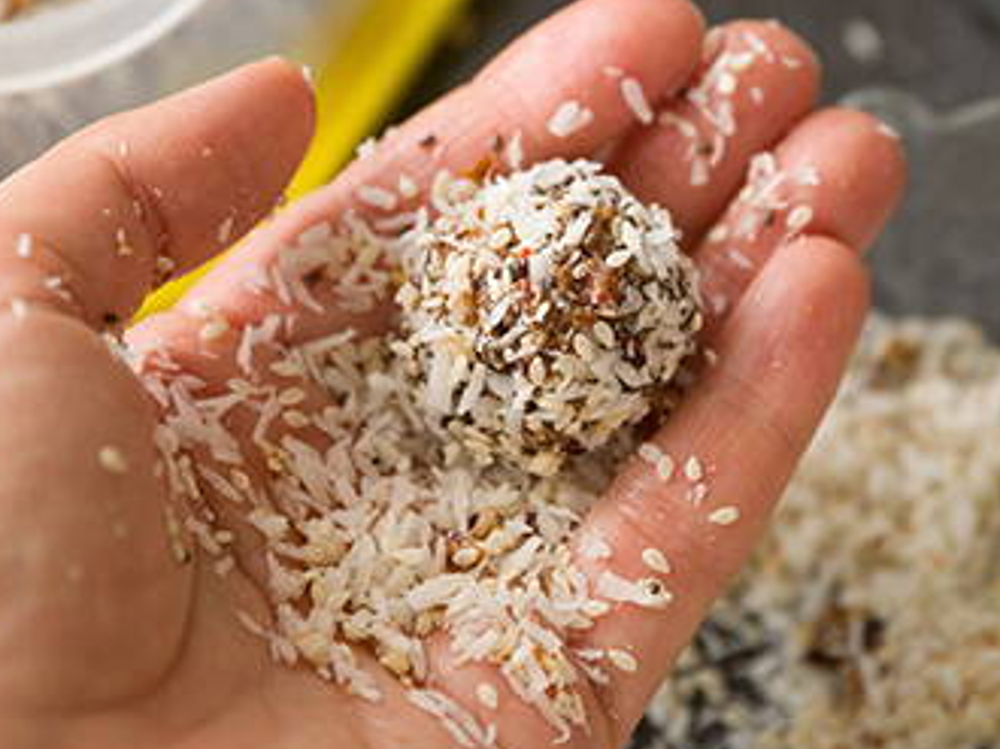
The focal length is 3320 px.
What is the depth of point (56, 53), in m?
0.378
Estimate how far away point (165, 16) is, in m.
0.380
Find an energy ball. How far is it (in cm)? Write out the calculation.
Position in the image: (543, 313)
Opposite edges: (437, 432), (646, 204)
Size in pixels = √((646 - 437)² + (432 - 204)²) = 309 px
True size ≈ 3.1 cm
Depth = focal length · true size / size in pixels = 3320 · 3.1 / 309 = 33.3 cm
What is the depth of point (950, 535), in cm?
37.5
